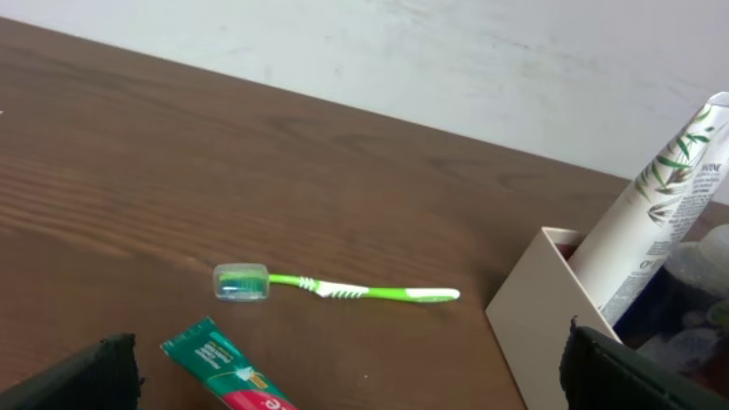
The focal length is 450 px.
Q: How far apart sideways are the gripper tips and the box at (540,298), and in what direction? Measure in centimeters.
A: 13.3 centimeters to the right, more or less.
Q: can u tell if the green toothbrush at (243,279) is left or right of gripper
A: I'm going with left.
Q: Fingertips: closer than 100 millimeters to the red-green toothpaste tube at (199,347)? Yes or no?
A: no
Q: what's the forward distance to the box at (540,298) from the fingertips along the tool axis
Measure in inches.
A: The box at (540,298): 6.5 inches.
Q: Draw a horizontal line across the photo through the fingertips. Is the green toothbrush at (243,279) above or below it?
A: The green toothbrush at (243,279) appears above the fingertips in the photo.
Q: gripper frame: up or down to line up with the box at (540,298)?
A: For pointing at the box at (540,298), the required vertical shift in the gripper frame is down.
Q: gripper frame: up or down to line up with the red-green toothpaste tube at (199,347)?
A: You'd move down.
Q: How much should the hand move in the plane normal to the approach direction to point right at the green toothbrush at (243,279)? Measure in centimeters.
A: You'd move 6.8 centimeters to the left and 11.4 centimeters down.
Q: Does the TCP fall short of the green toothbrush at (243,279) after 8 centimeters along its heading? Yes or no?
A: yes
